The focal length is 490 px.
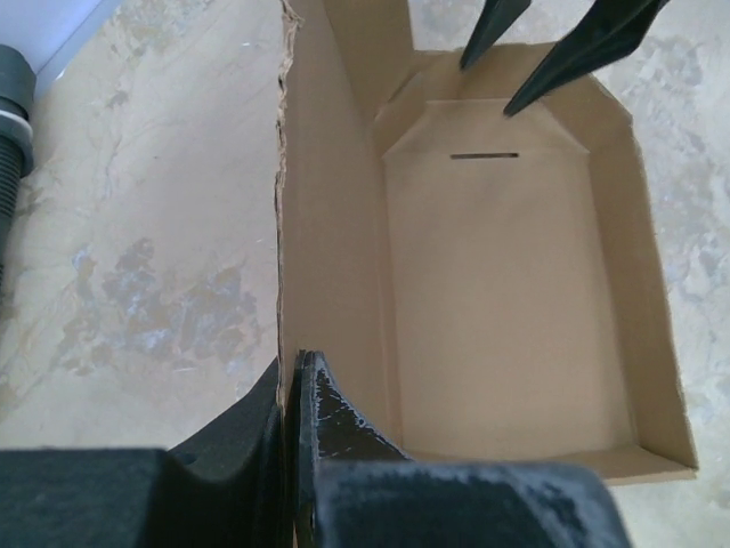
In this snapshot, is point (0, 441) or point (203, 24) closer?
point (0, 441)

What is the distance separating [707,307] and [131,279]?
481mm

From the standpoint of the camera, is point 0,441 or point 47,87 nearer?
point 0,441

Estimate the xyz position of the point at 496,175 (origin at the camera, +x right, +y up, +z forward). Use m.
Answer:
(0.114, 0.086, 0.438)

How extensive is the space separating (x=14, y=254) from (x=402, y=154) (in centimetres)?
35.4

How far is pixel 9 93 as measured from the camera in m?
0.404

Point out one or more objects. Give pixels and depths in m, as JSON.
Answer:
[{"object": "box tray", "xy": [510, 284], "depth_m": 0.415}]

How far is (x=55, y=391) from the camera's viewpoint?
375mm

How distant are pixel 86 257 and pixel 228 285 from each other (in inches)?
5.11

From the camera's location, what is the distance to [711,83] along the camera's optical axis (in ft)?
1.582

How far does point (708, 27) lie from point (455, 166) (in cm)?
29.9

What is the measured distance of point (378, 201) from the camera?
1.361 ft

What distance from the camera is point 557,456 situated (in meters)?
0.380

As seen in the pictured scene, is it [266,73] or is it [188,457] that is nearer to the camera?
[188,457]

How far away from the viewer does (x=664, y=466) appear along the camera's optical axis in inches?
13.57

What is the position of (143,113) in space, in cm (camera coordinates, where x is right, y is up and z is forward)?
(-21.1, 15.2, 45.0)

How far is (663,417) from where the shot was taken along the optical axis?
14.27 inches

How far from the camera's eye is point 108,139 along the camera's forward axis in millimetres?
441
